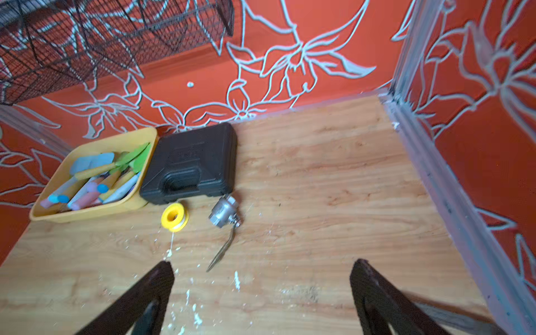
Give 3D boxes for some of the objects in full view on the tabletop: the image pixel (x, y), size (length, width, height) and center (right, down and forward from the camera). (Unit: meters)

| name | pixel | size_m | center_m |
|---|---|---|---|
| black plastic tool case | [202, 161] | [0.227, 0.179, 0.066] | [-0.193, -0.002, 0.498] |
| yellow tape roll | [175, 217] | [0.058, 0.054, 0.026] | [-0.222, 0.114, 0.452] |

